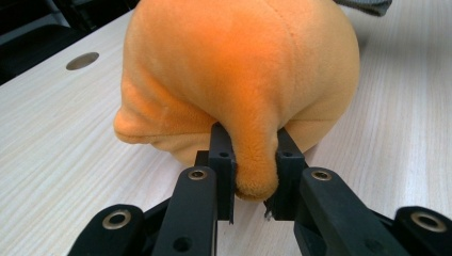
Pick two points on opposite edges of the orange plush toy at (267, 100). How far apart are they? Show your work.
Actual size ≈ 10.2 cm
Opposite edges: (122, 100), (350, 100)
Size in the image = 350 - 122 = 228 px
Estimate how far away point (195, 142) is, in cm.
11.3
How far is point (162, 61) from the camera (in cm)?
9.8
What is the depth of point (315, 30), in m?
0.094
